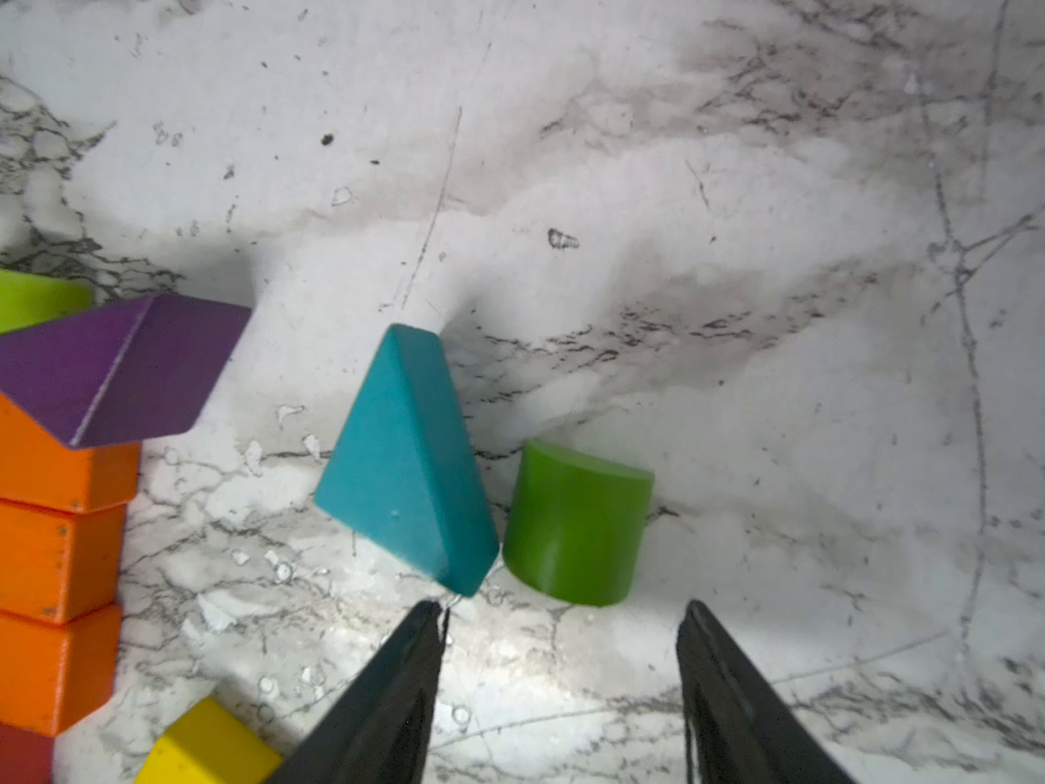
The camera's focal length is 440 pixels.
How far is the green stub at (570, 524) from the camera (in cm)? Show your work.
True size ≈ 3.3 cm
Endpoints: (511, 511), (640, 541)
Apparent size = √((640 − 511)² + (541 − 511)²) = 132 px
Distance = focal length × true size / apparent size = 440 × 3.3 / 132 = 11.0 cm
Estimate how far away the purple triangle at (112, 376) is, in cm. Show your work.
True size ≈ 3.2 cm
Endpoints: (99, 307), (126, 442)
Apparent size = √((126 − 99)² + (442 − 307)²) = 138 px
Distance = focal length × true size / apparent size = 440 × 3.2 / 138 = 10.2 cm
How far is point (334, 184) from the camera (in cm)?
12.6
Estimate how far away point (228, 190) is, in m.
0.130
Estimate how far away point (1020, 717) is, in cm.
10.9
